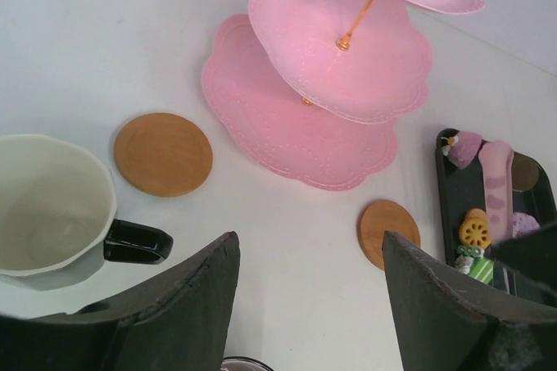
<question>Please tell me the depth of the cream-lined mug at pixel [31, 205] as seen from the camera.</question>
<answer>The distance between the camera and the cream-lined mug at pixel [31, 205] comes out to 25.4 cm.</answer>
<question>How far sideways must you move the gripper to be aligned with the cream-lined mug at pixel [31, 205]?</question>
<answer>The left/right displacement of the cream-lined mug at pixel [31, 205] relative to the tool tip is 20.5 cm to the left.</answer>
